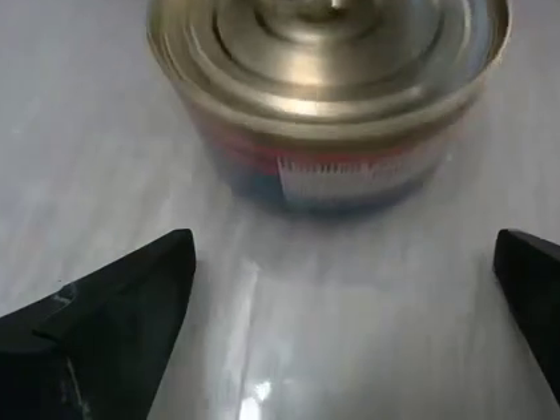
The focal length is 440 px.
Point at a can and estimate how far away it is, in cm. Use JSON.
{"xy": [326, 96], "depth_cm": 9.2}
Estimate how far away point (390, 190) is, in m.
0.117
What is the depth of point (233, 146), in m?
0.100
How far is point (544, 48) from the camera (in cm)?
16.3
